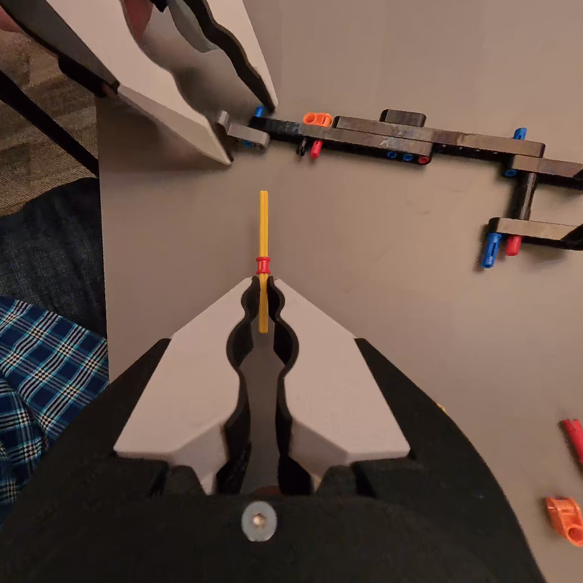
**Which is nearest the camera out of pixel column 453, row 462 and the red bush at column 263, row 265?**
Pixel column 453, row 462.

**Which is nearest the camera out of pixel column 24, row 23 and pixel column 205, row 97?**
Pixel column 24, row 23.

**Which is nearest the camera out of pixel column 443, row 517 and pixel column 169, row 310?**
Pixel column 443, row 517.

**Compute the norm of the vector from pixel column 453, row 462 to pixel column 481, row 268. Give it in millimeters. A rough figure will do.**
122 millimeters.

**What's the range from the camera to pixel column 481, row 268 (millimeters)? A rough figure will do.**
160 millimeters.

